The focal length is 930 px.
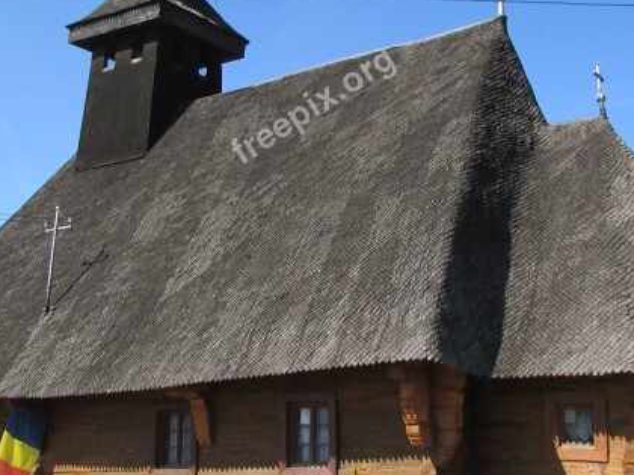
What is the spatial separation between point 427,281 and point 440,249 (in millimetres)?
598

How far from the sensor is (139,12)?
2044cm

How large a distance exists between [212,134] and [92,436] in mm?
6908

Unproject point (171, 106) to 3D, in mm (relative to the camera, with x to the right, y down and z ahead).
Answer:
(-3285, -2972, 21026)

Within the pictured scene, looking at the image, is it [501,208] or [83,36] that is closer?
[501,208]

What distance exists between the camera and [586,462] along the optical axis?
11170 mm

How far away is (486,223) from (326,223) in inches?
99.0

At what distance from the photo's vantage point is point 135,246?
17.0 m

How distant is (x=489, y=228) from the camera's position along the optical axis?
1308 cm

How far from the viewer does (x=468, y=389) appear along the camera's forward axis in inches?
478

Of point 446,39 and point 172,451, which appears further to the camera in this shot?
point 446,39

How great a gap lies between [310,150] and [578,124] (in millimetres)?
4783

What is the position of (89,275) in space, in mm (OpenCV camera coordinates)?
(-4052, 656, 16954)

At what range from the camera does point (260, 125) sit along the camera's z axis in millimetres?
18527

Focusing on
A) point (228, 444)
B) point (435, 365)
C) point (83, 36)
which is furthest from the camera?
point (83, 36)

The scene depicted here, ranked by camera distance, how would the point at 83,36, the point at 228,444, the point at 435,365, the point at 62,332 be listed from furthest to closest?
the point at 83,36 → the point at 62,332 → the point at 228,444 → the point at 435,365

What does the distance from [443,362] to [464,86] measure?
237 inches

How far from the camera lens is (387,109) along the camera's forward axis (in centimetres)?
1633

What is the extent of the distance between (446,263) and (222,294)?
3.76 metres

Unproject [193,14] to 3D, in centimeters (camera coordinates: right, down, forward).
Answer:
(-277, -502, 2075)

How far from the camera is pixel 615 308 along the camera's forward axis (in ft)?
37.2

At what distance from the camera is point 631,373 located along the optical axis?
10.4 meters
